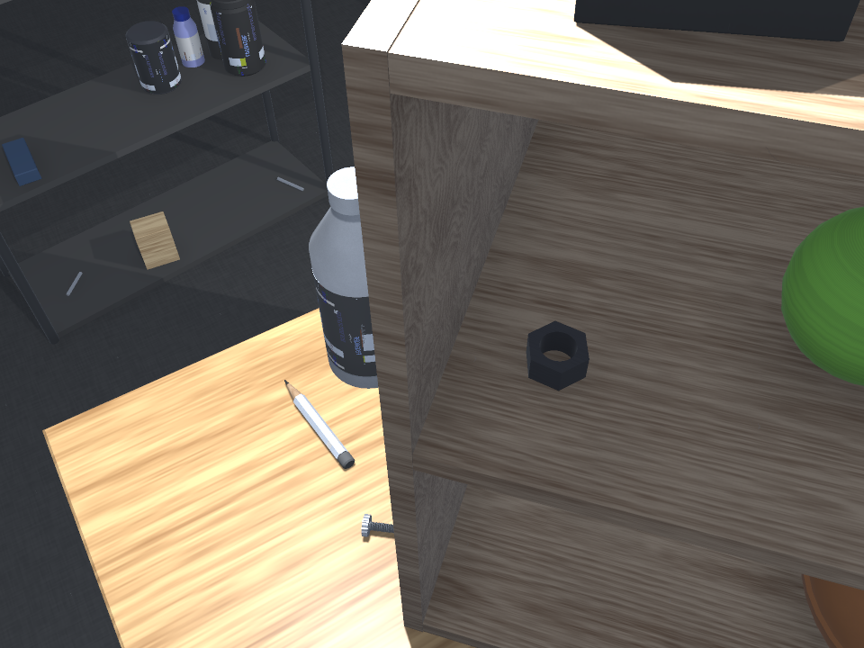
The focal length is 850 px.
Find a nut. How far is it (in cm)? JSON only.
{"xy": [561, 342], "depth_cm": 38.7}
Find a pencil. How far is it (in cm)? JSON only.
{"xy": [321, 427], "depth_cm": 59.8}
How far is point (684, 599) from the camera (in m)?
0.512
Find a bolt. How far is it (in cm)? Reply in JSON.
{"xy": [374, 526], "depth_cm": 54.9}
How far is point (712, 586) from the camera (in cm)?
51.7
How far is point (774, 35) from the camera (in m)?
0.212
